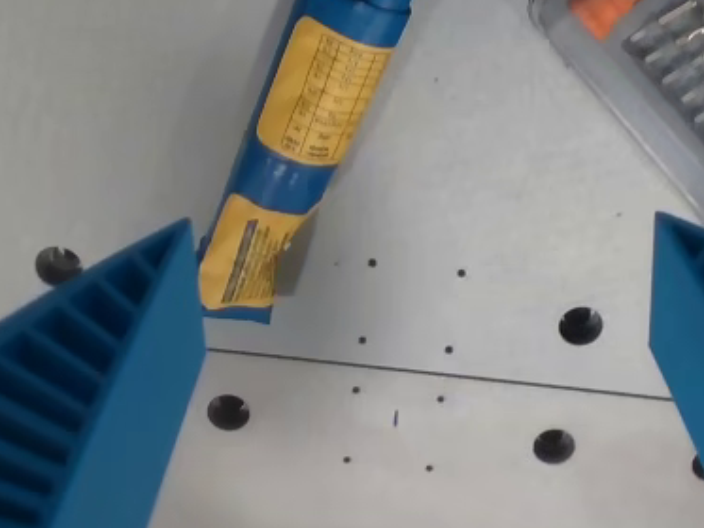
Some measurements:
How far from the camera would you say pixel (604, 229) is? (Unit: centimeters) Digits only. 44.7
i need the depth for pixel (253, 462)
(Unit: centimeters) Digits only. 50.9
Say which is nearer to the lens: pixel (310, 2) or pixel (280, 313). pixel (310, 2)
